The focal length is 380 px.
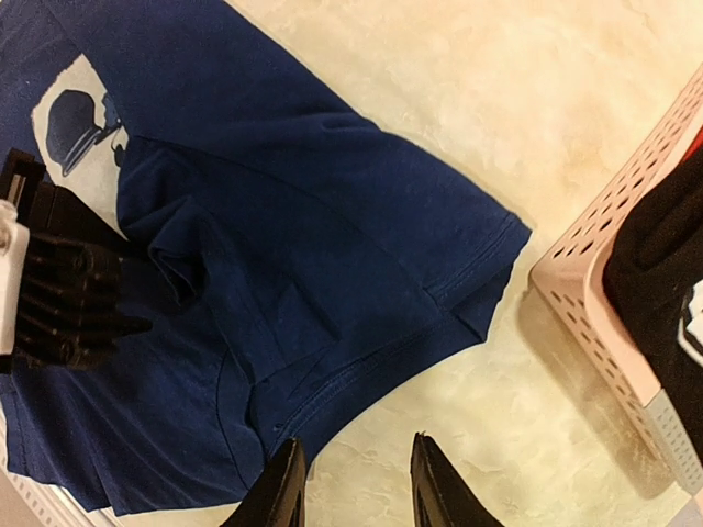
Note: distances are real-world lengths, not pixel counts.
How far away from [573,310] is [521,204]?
68 mm

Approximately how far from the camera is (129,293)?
213 mm

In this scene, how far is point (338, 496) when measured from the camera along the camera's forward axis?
0.203m

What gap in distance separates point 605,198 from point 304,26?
20.8 centimetres

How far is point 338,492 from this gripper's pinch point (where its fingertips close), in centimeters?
14.2

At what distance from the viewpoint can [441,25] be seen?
0.654ft

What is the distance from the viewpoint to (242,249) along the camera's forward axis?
0.200m

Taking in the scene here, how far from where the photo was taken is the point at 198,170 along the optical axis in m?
0.206

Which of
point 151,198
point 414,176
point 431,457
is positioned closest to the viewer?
point 431,457

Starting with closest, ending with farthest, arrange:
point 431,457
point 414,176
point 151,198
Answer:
1. point 431,457
2. point 414,176
3. point 151,198

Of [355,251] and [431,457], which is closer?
[431,457]

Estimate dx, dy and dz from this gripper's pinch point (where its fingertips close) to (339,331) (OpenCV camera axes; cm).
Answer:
(-0.8, -1.6, 10.3)

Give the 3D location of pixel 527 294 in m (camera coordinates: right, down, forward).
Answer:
(0.098, 0.018, 0.194)

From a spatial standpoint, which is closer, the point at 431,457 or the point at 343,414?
the point at 431,457

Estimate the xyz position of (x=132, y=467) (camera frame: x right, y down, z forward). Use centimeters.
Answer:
(-15.6, 14.5, 20.5)

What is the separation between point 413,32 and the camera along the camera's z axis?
0.201m

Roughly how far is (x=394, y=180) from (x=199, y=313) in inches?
5.28

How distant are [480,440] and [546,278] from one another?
0.103m

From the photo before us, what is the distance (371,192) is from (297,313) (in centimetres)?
7.5

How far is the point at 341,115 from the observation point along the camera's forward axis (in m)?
0.186

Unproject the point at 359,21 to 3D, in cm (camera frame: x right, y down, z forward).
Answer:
(0.4, -15.2, 20.4)

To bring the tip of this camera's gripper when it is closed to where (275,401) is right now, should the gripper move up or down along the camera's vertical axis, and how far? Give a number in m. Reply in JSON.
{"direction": "down", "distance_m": 0.027}

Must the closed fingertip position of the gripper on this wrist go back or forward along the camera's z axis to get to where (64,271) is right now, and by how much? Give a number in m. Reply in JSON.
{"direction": "back", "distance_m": 0.017}

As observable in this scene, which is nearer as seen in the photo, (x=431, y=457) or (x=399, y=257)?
(x=431, y=457)

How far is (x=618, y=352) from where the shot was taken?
0.110 m

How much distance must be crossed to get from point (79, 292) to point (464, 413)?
19.5 centimetres

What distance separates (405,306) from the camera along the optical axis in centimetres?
18.6
